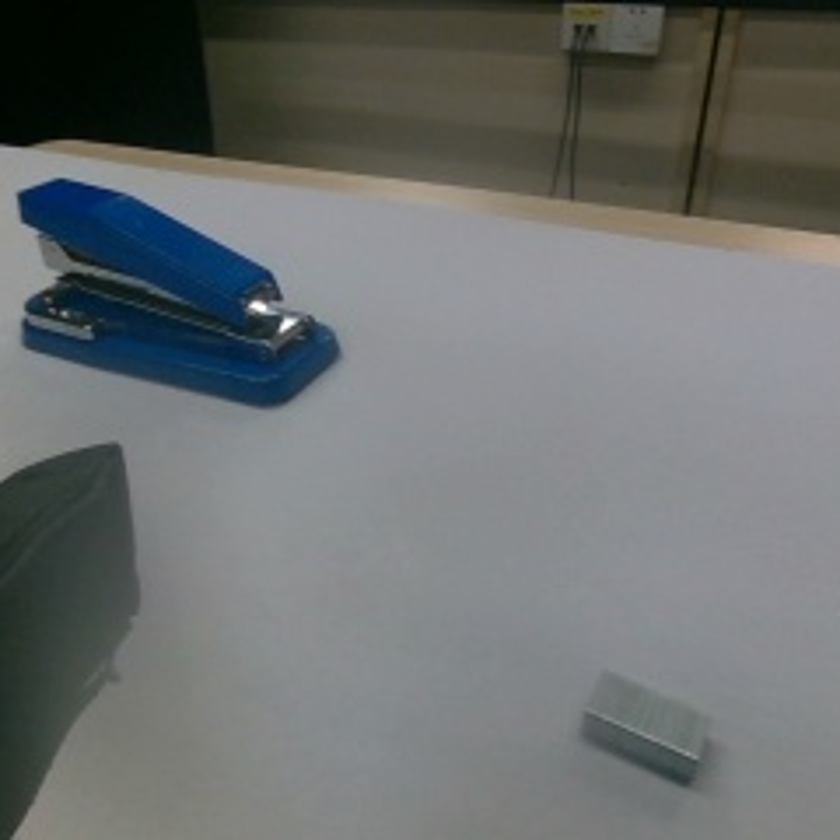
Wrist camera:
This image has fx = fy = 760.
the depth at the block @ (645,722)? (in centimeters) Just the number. 16.0
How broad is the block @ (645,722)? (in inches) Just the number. 0.6
